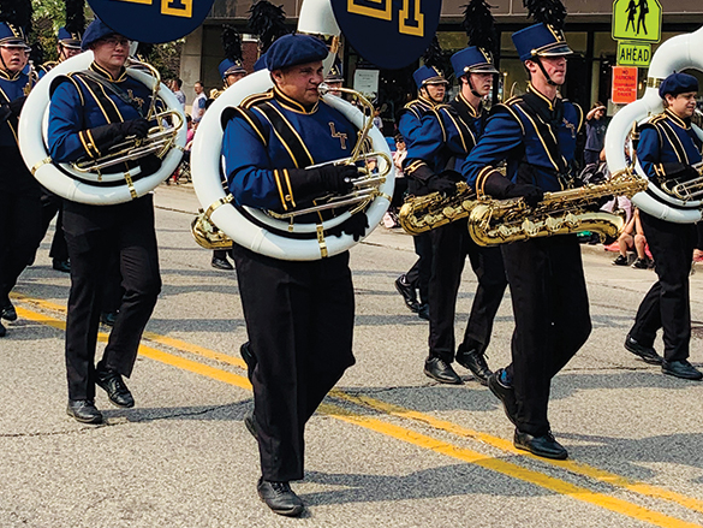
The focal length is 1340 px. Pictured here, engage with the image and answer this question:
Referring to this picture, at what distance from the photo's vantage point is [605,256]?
53.5ft

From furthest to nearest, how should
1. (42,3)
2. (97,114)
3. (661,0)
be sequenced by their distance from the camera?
1. (42,3)
2. (661,0)
3. (97,114)

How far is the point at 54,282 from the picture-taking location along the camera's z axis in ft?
36.9

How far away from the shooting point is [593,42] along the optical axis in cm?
2205

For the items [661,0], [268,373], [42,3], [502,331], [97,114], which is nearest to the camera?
[268,373]

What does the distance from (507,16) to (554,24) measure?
578 inches

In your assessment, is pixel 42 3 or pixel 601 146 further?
pixel 42 3

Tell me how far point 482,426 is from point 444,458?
719mm

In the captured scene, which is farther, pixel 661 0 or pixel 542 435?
pixel 661 0

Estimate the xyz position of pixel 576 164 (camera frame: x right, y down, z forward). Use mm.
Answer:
(1114, -495, 6685)

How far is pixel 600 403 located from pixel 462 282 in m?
5.19

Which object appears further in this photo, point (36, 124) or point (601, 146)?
point (601, 146)

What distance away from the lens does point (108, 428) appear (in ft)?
21.5

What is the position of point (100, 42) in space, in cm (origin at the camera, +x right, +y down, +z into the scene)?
(-131, -116, 694)

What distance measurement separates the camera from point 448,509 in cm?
547

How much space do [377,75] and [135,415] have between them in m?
19.1

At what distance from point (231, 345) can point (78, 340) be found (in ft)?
7.37

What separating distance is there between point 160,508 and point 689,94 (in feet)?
15.1

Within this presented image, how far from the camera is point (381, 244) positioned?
16.3 metres

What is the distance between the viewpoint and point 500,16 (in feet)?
71.5

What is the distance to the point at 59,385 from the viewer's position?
740 cm

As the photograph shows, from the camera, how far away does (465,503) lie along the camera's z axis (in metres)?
5.56

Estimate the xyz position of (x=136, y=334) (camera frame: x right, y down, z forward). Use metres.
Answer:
(-1.12, 0.37, 6.94)
